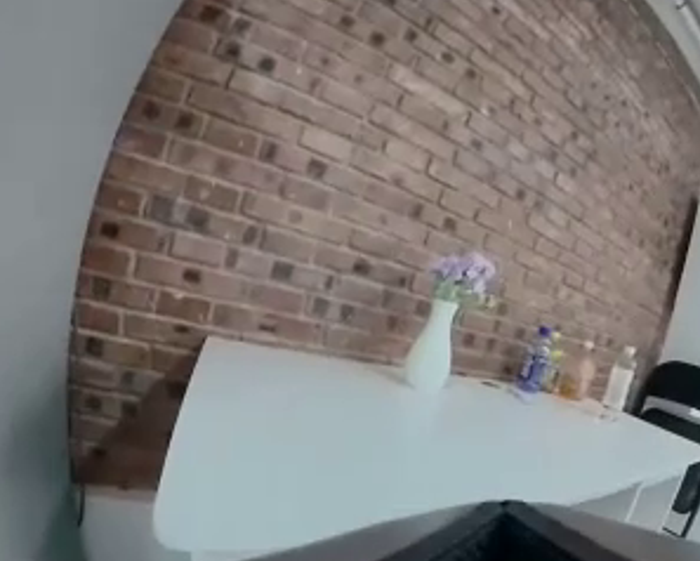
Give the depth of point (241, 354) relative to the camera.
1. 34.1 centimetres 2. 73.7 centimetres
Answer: 2
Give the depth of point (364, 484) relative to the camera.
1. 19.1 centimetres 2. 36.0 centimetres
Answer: 2
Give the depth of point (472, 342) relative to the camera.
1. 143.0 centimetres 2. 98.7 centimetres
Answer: 2
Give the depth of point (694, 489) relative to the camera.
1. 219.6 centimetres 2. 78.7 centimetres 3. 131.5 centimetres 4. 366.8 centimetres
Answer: 2
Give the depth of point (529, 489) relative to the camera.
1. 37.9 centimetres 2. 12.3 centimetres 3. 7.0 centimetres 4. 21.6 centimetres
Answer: 1
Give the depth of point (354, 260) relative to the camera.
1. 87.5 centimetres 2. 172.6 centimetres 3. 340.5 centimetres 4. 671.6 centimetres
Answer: 1
